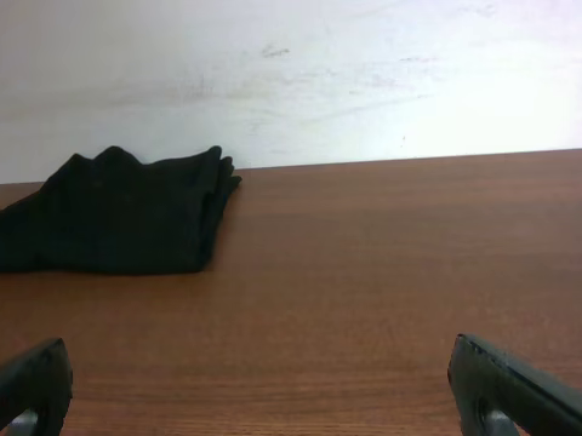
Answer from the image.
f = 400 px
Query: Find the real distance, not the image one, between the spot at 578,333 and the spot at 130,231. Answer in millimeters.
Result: The distance is about 431 millimeters.
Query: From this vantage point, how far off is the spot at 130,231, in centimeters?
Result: I'd estimate 44.3 centimeters.
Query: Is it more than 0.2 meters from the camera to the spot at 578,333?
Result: Yes
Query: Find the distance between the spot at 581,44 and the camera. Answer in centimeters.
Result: I'd say 53.3 centimeters.
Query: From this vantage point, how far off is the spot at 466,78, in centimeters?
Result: About 55.4 centimeters from the camera.
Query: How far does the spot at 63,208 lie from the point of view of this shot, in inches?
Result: 19.2 inches or so.
